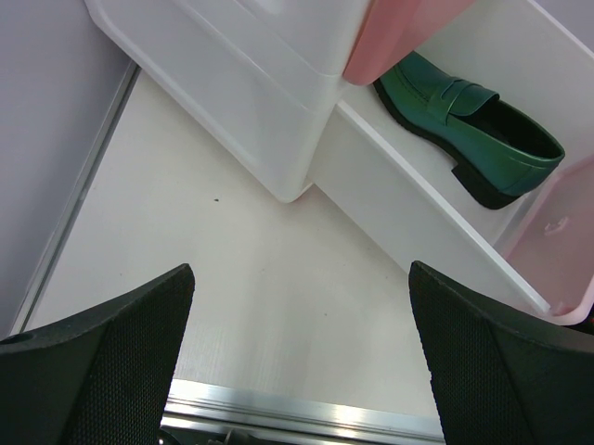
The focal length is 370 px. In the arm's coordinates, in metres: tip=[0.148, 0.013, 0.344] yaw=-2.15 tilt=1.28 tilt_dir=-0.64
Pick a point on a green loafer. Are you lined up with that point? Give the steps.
Green loafer: at (504, 153)
Spot straight below the gripper: (253, 341)
Error right in the picture ≈ 0.276 m
Error up in the picture ≈ 0.201 m
Picture right, in the arm's axes = (cos(yaw), sin(yaw)) = (cos(-2.15), sin(-2.15)) = (-0.547, -0.837)
Picture up, in the arm's axes = (-sin(yaw), cos(yaw)) = (0.837, -0.547)
Move = error right * picture right + error up * picture up = 0.276 * (-0.547, -0.837) + 0.201 * (0.837, -0.547) = (0.017, -0.341) m
New position = tip + move = (0.148, 0.013) + (0.017, -0.341) = (0.165, -0.328) m
Length of the move = sqrt(0.017^2 + (-0.341)^2) = 0.341 m
Lined up (within 0.02 m)? 0.341 >= 0.02, so no
